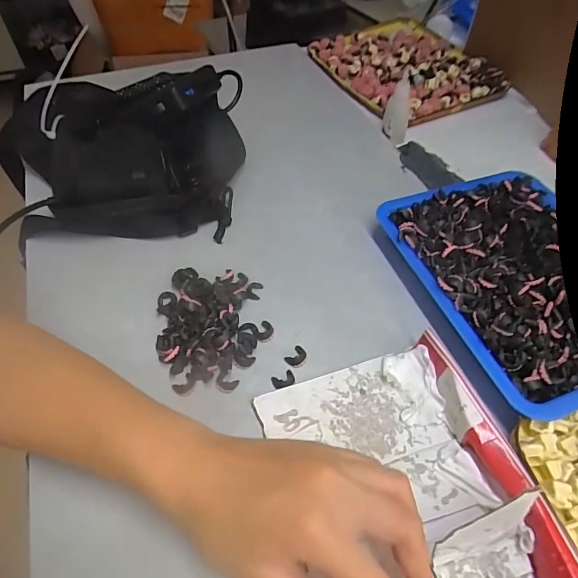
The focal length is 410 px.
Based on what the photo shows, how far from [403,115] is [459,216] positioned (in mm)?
173

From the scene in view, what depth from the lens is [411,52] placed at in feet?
1.91

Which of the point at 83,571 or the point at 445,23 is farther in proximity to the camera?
the point at 445,23

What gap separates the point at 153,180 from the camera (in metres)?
0.36

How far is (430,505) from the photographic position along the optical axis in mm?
241

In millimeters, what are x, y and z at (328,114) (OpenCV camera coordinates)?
(50, -224, 523)

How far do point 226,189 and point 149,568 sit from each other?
304mm

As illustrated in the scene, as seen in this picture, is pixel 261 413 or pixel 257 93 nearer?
pixel 261 413

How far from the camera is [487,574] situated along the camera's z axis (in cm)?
22.1

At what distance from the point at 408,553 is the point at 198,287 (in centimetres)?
22.9

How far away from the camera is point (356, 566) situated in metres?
0.18

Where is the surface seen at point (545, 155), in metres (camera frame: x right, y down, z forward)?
(0.290, -0.152, 0.461)

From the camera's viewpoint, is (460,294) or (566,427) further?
(460,294)

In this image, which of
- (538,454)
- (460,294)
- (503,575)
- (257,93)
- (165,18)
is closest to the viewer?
(503,575)

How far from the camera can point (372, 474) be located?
8.20 inches

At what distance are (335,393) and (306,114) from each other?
0.39 meters

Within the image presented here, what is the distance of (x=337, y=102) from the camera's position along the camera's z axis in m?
0.53

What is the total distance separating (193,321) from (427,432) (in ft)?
0.60

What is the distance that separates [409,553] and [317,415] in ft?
0.32

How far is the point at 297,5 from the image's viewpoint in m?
0.80

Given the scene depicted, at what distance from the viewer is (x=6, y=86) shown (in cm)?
185.3

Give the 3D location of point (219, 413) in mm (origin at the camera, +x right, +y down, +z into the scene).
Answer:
(-48, 86, 281)

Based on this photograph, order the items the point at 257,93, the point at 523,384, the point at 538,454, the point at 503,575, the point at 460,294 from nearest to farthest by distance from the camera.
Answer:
the point at 503,575 → the point at 538,454 → the point at 523,384 → the point at 460,294 → the point at 257,93
